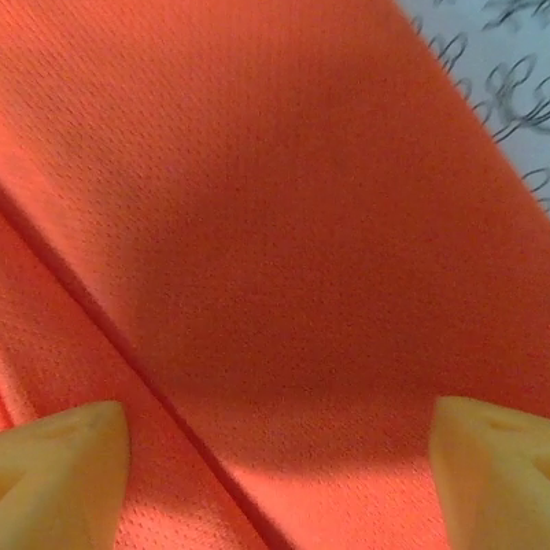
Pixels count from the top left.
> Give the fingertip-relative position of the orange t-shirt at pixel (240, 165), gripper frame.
Left by 0.007 m, up by 0.040 m, forward by 0.021 m.
